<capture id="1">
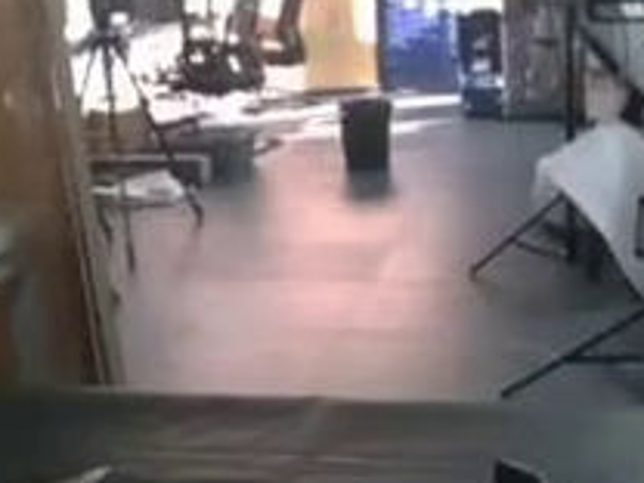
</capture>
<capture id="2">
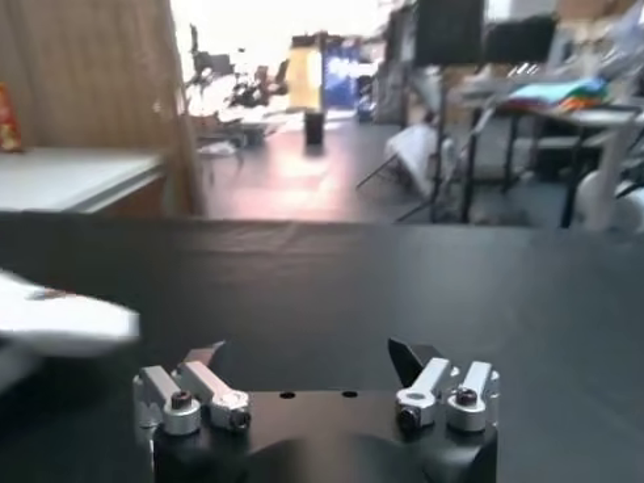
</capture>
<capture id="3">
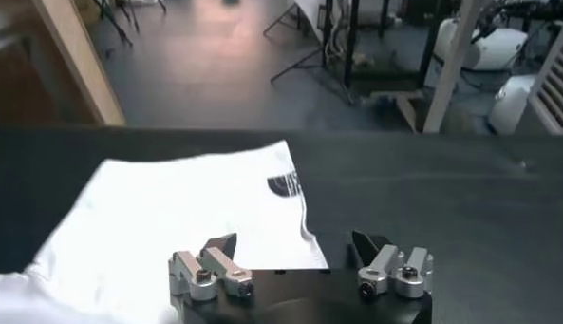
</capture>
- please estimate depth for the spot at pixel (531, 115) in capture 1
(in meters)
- 6.44 metres
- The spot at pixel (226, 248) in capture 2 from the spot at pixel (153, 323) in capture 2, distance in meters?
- 0.17 metres
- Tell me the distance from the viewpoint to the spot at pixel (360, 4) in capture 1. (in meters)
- 6.42 metres
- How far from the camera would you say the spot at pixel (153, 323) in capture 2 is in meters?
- 0.42 metres
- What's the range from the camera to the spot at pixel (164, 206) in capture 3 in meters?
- 0.25 metres
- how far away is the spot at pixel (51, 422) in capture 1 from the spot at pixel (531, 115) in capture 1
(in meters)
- 6.04 metres
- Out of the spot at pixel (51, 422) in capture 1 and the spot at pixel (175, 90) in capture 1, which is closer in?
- the spot at pixel (51, 422) in capture 1
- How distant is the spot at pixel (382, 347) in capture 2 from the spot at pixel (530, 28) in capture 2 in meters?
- 3.95 metres
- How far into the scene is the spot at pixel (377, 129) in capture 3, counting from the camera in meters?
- 1.72 metres
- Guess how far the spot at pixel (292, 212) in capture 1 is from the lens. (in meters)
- 4.64 metres
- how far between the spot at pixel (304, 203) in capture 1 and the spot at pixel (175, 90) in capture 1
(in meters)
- 1.62 metres
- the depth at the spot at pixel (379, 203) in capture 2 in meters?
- 3.21 metres
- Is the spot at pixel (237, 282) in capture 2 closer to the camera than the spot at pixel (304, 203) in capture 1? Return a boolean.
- true
